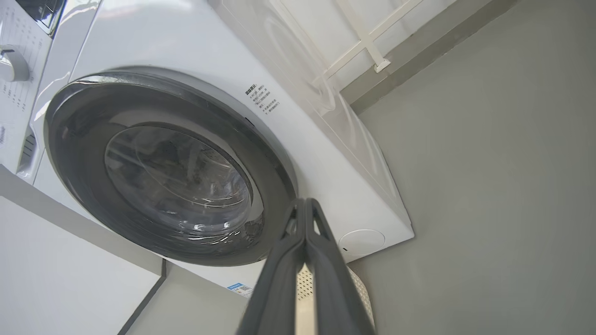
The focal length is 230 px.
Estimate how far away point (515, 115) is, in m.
0.55
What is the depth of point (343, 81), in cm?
114.4
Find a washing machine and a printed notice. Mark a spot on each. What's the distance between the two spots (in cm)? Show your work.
Washing machine: pixel (191, 127), depth: about 32.0 cm
Printed notice: pixel (257, 92), depth: about 32.8 cm
Difference in the image plane: about 10.5 cm
Depth difference = 32.8 - 32.0 = 0.8 cm
Distance = sqrt(difference in the image plane^2 + depth difference^2) = sqrt(10.5^2 + 0.8^2) = 10.5 cm
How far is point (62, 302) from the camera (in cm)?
136.4
